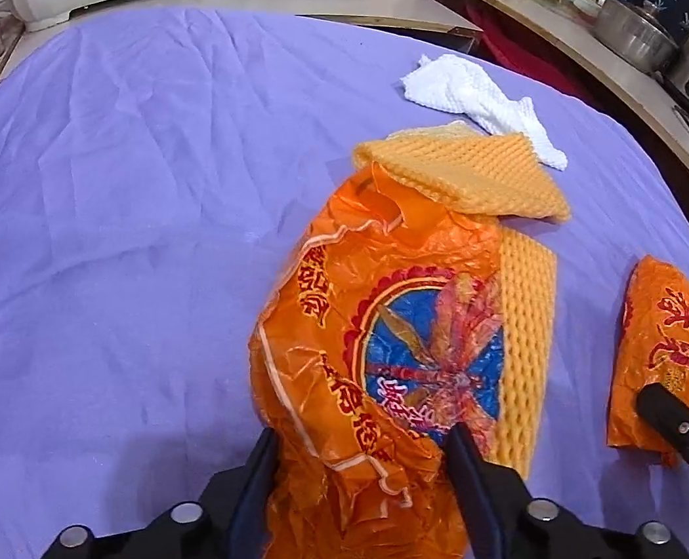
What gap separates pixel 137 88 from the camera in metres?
0.226

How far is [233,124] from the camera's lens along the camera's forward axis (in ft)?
0.711

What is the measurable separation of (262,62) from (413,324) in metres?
0.241

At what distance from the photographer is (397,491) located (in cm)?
8.4

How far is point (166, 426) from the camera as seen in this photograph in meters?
0.119

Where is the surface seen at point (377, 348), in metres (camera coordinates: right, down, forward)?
(0.010, 0.020, 0.119)

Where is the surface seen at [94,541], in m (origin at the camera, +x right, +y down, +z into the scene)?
(-0.052, 0.051, 0.057)

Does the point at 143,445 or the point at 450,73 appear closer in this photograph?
the point at 143,445

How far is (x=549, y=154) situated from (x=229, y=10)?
12.73 inches

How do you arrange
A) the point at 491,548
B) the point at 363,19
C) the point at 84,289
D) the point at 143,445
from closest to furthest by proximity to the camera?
the point at 491,548 → the point at 143,445 → the point at 84,289 → the point at 363,19

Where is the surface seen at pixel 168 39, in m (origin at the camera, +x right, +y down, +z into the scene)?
(-0.148, -0.207, 0.274)

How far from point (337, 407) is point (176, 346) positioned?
0.245 feet

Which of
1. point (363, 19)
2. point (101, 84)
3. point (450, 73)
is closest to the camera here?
point (101, 84)

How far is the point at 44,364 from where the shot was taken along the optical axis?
0.120 m

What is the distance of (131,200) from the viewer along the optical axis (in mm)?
171

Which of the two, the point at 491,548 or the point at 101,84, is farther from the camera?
the point at 101,84

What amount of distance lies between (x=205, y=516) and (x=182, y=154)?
0.591 ft

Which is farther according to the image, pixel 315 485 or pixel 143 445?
pixel 143 445

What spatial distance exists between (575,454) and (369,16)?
55.5 cm

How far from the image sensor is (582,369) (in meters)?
0.171

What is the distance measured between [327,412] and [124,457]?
77 millimetres

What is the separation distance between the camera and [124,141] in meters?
0.194

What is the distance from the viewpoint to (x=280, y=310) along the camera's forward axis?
10.8cm
